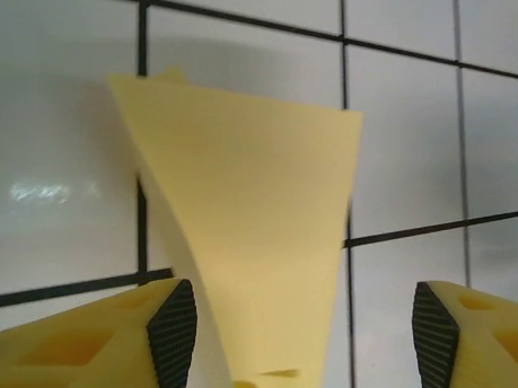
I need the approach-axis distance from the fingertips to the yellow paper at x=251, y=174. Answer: 5.6 centimetres.
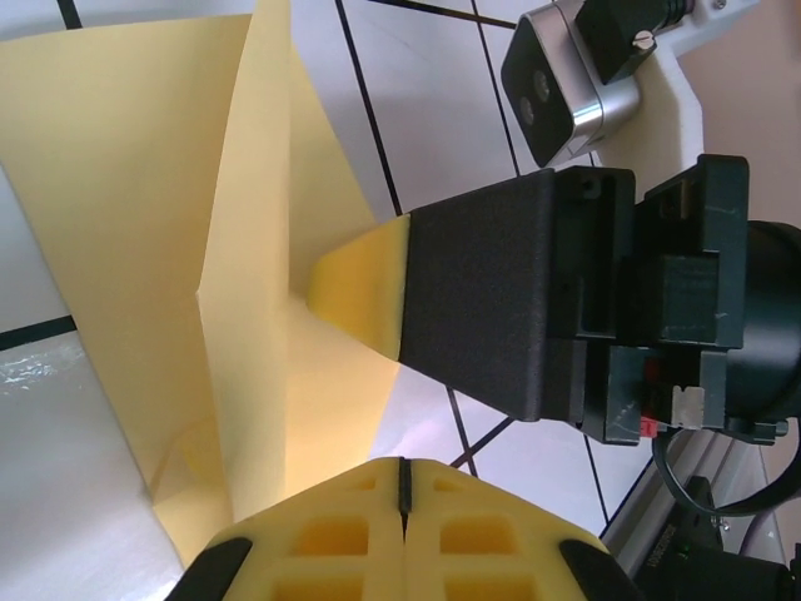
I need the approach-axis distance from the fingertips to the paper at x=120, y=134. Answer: 7.2 centimetres.
